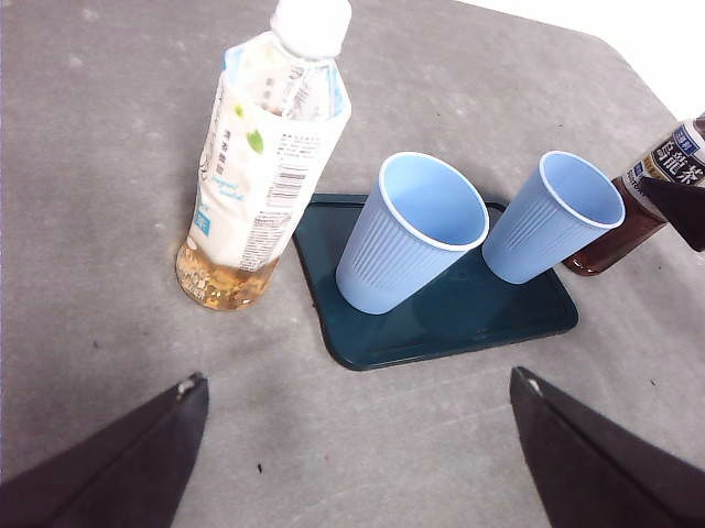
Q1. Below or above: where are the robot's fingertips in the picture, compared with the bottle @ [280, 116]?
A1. Below.

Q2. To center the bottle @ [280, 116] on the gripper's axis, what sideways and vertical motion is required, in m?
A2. 0.038 m to the left; 0.054 m up.

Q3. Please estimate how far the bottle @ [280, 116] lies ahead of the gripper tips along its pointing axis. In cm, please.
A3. 13.8 cm.

